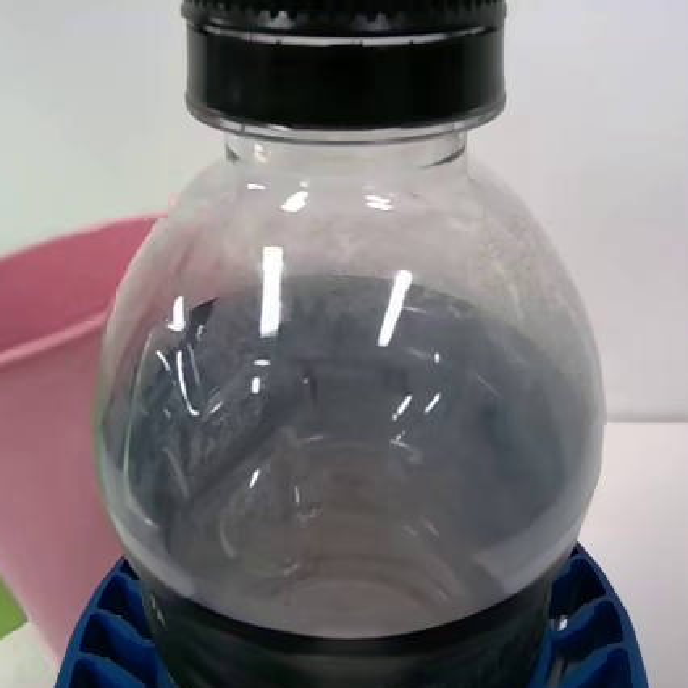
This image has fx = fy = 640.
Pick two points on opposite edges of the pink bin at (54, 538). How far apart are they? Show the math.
True span ≈ 19.0 cm
Opposite edges: (22, 607), (57, 239)
Span in pixels = √((57 - 22)² + (607 - 239)²) = 370 px
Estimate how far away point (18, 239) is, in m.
0.540
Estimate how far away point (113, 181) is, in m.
0.484
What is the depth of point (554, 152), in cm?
38.2
